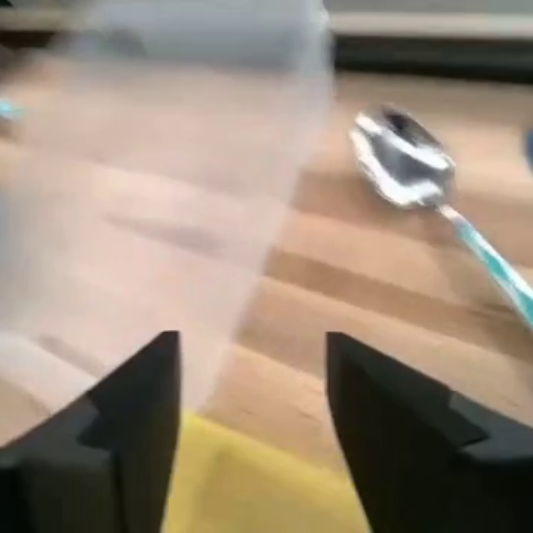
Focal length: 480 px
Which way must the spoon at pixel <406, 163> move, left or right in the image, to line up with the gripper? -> Left.
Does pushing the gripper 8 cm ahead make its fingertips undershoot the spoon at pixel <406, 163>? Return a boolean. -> True
